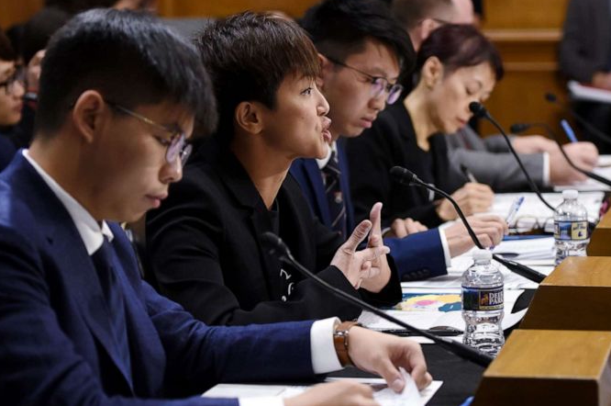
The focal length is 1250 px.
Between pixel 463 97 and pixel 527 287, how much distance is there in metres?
1.19

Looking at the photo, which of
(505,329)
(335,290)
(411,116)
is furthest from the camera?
(411,116)

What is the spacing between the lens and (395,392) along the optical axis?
5.52ft

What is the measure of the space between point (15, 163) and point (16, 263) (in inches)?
7.1

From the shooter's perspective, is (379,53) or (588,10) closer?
(379,53)

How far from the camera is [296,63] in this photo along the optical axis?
2233 millimetres

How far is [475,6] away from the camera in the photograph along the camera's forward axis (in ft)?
22.0

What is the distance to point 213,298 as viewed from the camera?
200 cm

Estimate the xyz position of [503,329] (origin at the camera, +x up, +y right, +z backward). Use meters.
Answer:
(-0.21, 0.32, -2.04)

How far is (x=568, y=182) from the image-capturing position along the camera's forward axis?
401 centimetres

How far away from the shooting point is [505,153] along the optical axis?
4264 mm

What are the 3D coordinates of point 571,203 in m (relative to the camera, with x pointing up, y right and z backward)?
(0.00, 0.56, -2.61)

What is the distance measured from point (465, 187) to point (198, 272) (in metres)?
1.44

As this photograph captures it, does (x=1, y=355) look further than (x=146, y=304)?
No

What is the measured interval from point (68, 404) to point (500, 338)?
828mm

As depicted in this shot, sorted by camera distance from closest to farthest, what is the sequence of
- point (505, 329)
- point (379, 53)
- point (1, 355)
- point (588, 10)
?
point (1, 355)
point (505, 329)
point (379, 53)
point (588, 10)

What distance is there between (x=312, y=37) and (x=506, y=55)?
4416 mm

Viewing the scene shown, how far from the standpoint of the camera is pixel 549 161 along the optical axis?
4.00 metres

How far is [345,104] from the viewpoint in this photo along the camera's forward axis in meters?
2.87

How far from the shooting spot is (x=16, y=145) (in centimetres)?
414

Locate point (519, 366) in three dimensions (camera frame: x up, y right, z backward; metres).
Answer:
(-0.20, 0.26, -1.50)

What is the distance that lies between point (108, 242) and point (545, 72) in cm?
578

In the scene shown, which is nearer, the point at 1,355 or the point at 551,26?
the point at 1,355
